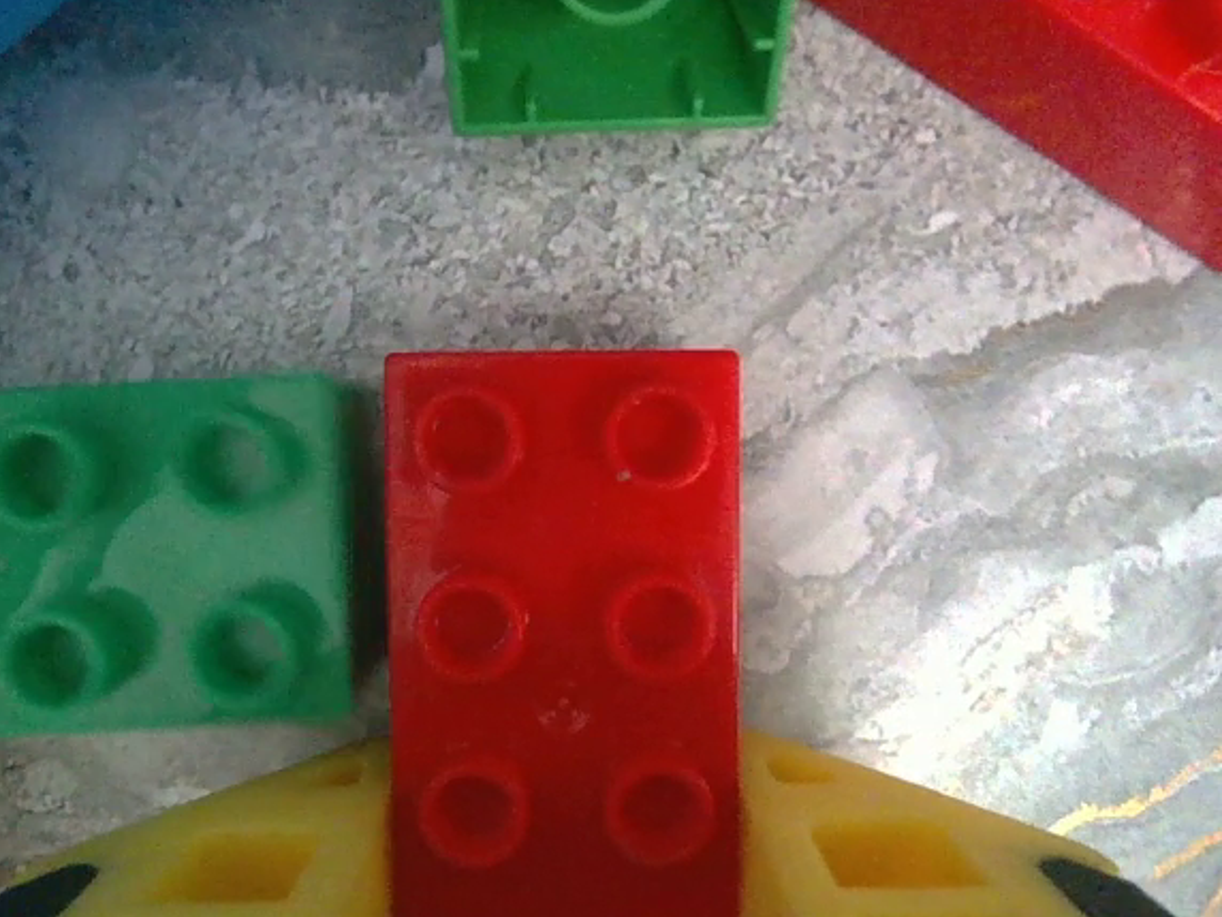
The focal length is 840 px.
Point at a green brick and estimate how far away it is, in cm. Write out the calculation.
Position in the image: (103, 558)
Edge pixels: (93, 388), (110, 727)
Apparent size = sqrt((110 - 93)^2 + (727 - 388)^2) = 339 px
Real size: about 3.1 cm
Depth = focal length * real size / apparent size = 840 * 3.1 / 339 = 7.7 cm
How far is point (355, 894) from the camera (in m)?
0.064
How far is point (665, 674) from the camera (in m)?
0.069
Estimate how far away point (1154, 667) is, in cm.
9.4
